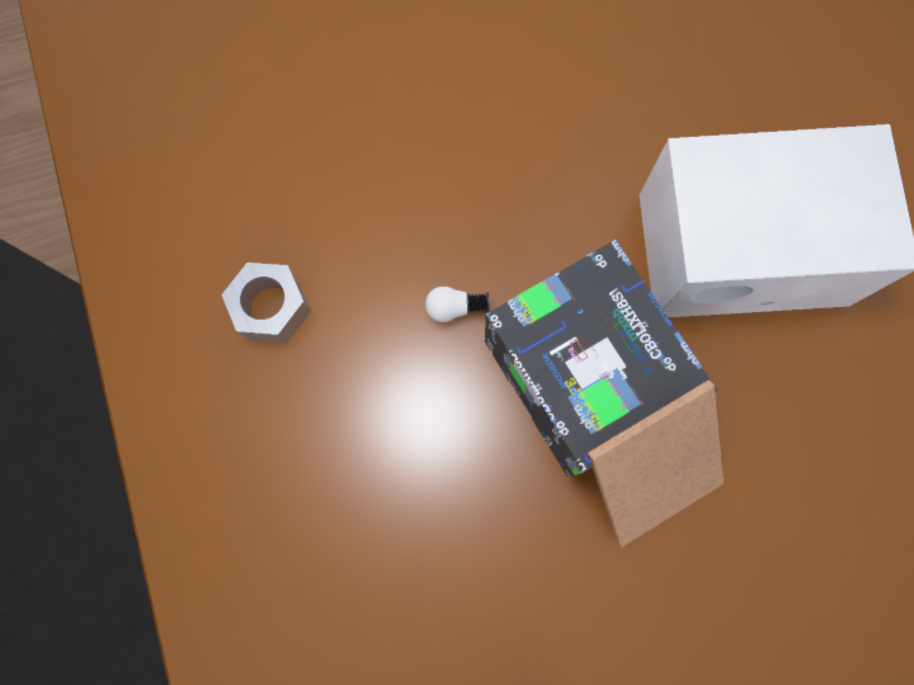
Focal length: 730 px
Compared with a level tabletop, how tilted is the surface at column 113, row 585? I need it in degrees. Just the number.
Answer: 90
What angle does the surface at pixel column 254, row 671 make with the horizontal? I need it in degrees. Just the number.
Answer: 0
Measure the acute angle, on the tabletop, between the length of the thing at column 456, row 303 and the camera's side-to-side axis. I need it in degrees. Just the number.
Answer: 2
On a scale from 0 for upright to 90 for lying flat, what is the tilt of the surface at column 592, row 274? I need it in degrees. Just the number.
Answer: 90
